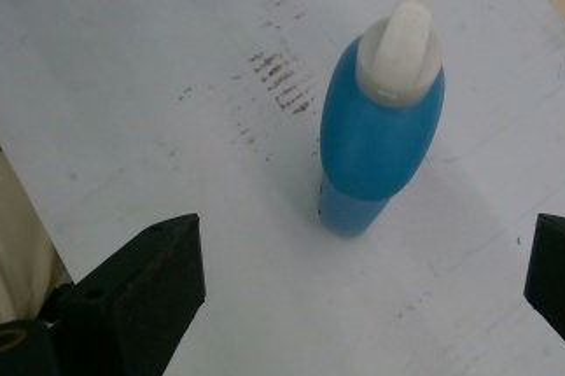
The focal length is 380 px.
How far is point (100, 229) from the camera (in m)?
0.319
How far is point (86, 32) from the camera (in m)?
0.354
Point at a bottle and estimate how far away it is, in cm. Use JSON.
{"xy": [387, 86], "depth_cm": 14.3}
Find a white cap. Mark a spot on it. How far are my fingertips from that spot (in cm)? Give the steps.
Where the fingertips would meet: at (358, 231), depth ~ 11.2 cm
White cap: at (399, 51), depth ~ 13.7 cm
Ahead = object depth - fingertip depth = 13.7 - 11.2 = 2.5 cm
Right of the fingertips ~ 1.7 cm
Down from the fingertips ~ -6.4 cm
Total distance = sqrt(ahead**2 + right**2 + down**2) = sqrt(2.5**2 + 1.7**2 + (-6.4)**2) = 7.1 cm
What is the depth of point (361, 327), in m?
0.308
